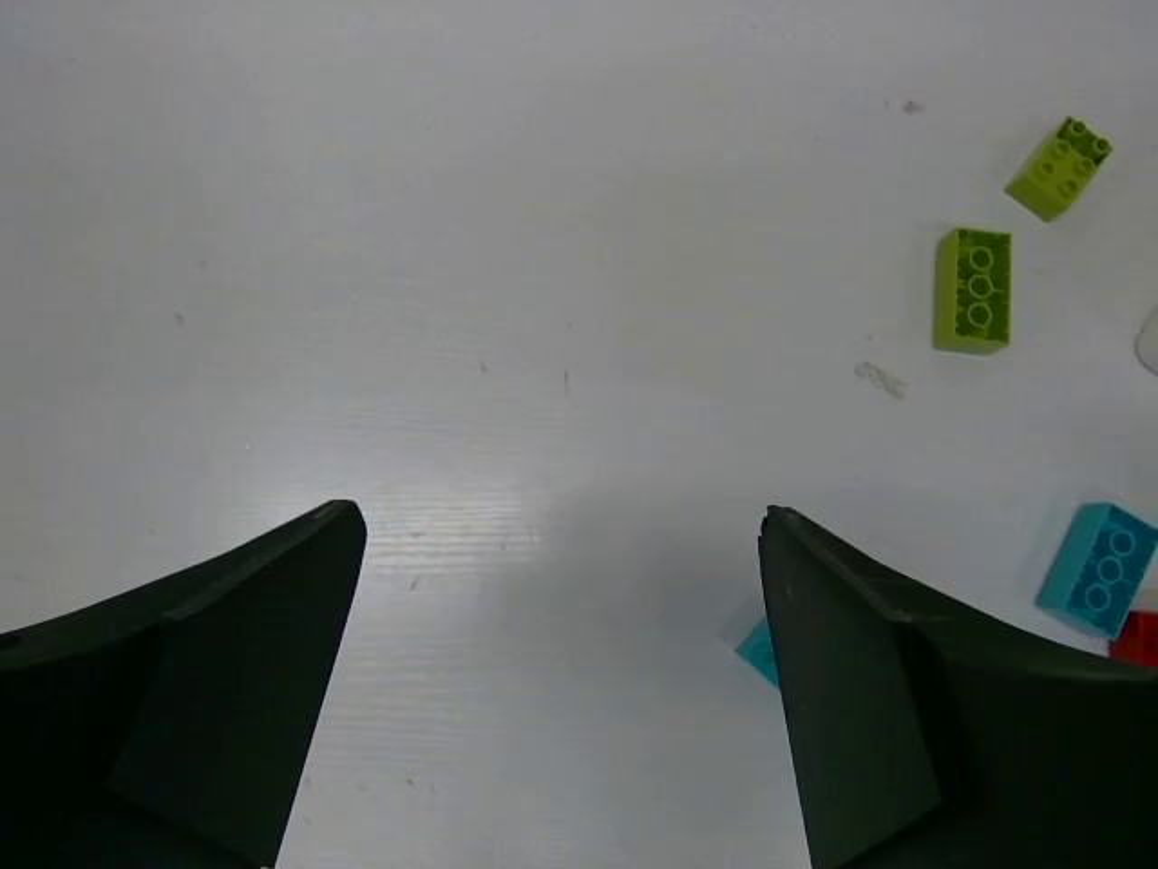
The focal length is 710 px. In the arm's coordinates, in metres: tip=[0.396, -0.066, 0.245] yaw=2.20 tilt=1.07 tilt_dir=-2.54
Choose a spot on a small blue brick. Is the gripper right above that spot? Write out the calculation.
Small blue brick: pixel (1108, 551)
Spot straight below the gripper: (549, 551)
Gap right in the picture ≈ 0.289 m
Gap up in the picture ≈ 0.001 m
Picture right, in the arm's axes = (cos(yaw), sin(yaw)) = (cos(2.20), sin(2.20)) = (-0.589, 0.808)
Picture up, in the arm's axes = (-sin(yaw), cos(yaw)) = (-0.808, -0.589)
Move = gap right * picture right + gap up * picture up = 0.289 * (-0.589, 0.808) + 0.001 * (-0.808, -0.589) = (-0.171, 0.233) m
Target = tip + move = (0.396, -0.066) + (-0.171, 0.233) = (0.225, 0.167) m
Distance to move = sqrt((-0.171)^2 + 0.233^2) = 0.289 m
Lined up (within 0.02 m)? 0.289 >= 0.02, so no
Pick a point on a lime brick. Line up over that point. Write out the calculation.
Lime brick: pixel (974, 257)
Spot straight below the gripper: (549, 551)
Gap right in the picture ≈ 0.233 m
Gap up in the picture ≈ 0.162 m
Picture right, in the arm's axes = (cos(yaw), sin(yaw)) = (cos(2.20), sin(2.20)) = (-0.589, 0.808)
Picture up, in the arm's axes = (-sin(yaw), cos(yaw)) = (-0.808, -0.589)
Move = gap right * picture right + gap up * picture up = 0.233 * (-0.589, 0.808) + 0.162 * (-0.808, -0.589) = (-0.268, 0.093) m
Target = tip + move = (0.396, -0.066) + (-0.268, 0.093) = (0.128, 0.027) m
Distance to move = sqrt((-0.268)^2 + 0.093^2) = 0.284 m
Lined up before moving (within 0.02 m)? 0.284 >= 0.02, so no
